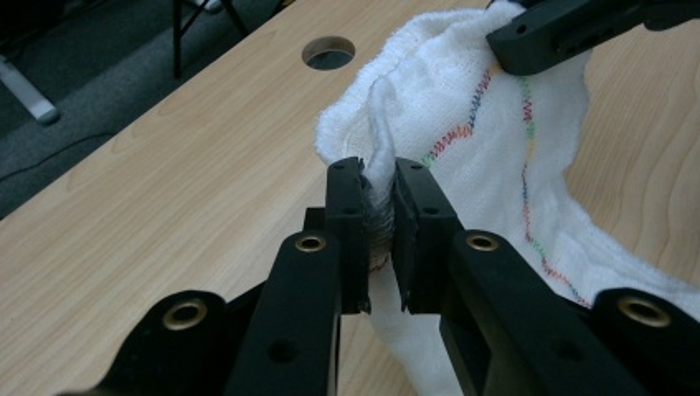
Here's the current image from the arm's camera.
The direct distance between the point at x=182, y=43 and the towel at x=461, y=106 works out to 62.3 in.
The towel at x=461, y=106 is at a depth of 5.0 in.
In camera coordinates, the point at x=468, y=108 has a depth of 5.1 in.
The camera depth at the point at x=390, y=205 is 3.8 in.
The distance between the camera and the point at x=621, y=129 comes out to 10.3 in.
